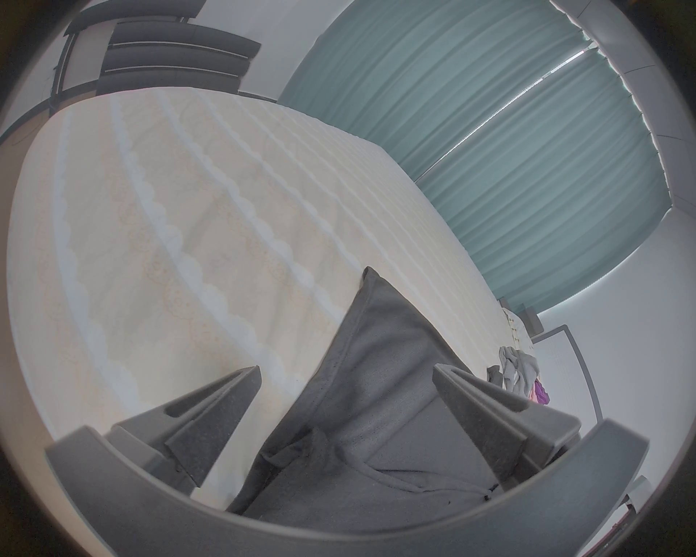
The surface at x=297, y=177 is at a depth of 250mm.
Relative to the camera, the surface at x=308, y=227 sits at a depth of 212mm.
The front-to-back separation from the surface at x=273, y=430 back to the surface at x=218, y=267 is 29mm.
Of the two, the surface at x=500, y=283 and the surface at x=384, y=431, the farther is the surface at x=500, y=283.
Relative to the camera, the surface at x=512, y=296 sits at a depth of 1416mm.
